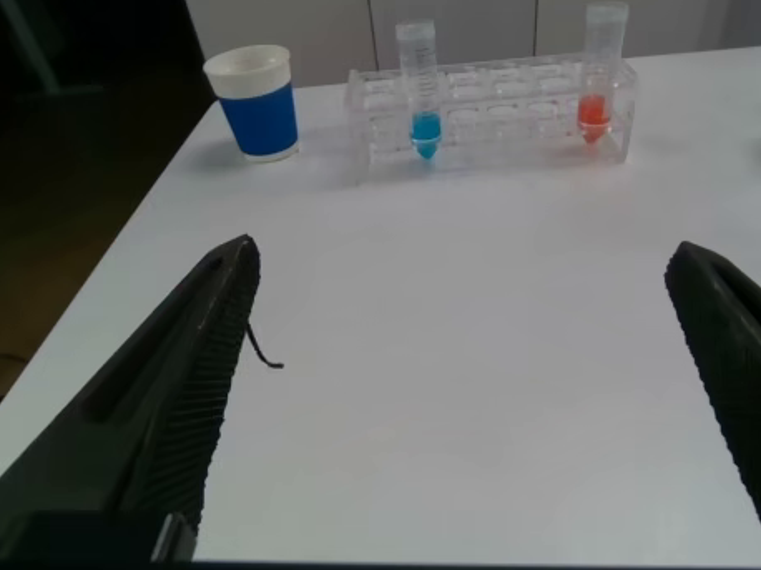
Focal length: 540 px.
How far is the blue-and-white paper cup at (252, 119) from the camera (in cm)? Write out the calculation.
Actual span ≈ 10.7 cm
Opposite edges: (245, 46), (257, 160)
Span in pixels = √((257 - 245)² + (160 - 46)²) = 115 px
Depth = focal length · actual span / span in pixels = 540 · 10.7 / 115 = 50.2 cm
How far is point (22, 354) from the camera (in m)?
1.449
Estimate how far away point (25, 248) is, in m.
1.841
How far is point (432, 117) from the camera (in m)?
0.455
